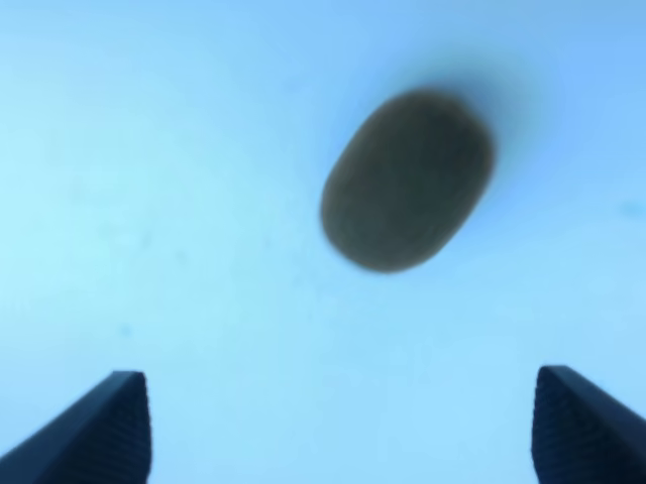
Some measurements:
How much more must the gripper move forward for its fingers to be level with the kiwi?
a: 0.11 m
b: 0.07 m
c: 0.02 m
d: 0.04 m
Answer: a: 0.11 m
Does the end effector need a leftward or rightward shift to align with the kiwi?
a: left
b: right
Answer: b: right
